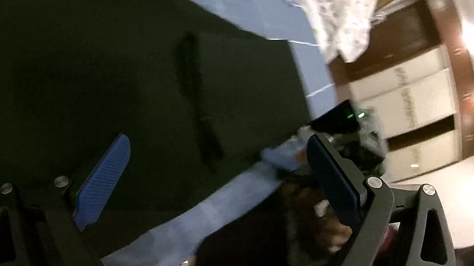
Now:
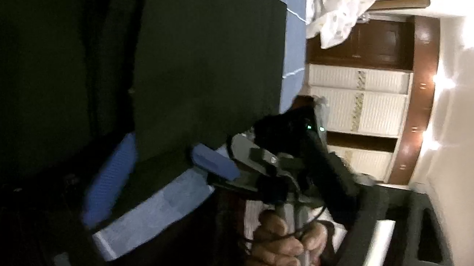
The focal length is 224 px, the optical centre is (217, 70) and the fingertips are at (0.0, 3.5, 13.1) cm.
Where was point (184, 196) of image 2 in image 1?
[256, 185]
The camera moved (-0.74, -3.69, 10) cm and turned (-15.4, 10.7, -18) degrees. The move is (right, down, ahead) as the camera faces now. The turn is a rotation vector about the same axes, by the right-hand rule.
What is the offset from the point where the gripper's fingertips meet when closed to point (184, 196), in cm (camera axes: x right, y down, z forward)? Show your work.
In image 1: (256, 185)
Lens distortion: large, but it mostly cancels out here
Corrected for the turn = (256, 185) rotated by (15.4, -10.7, 18) degrees = (188, 117)
Disparity in y = 117 − 196 = -79 px
Pixels from centre = 117 − 70 = 47 px
Depth = (focal length × move down − pixels from centre × move ahead) / disparity = (224 × (-3.69) − 47 × 10) / (-79) = (-826.56 − 470) / (-79) = -1296.56 / (-79) = 16.4 cm
Right of the camera ≈ -2.8 cm
Down from the camera ≈ 10.6 cm
Offset = (right, down, depth) − fingertips = (-2.8, 10.6, 16.4) − (0.0, 3.5, 13.1) = (-2.8, 7.1, 3.3) cm
Is that point where the fingertips would close? no
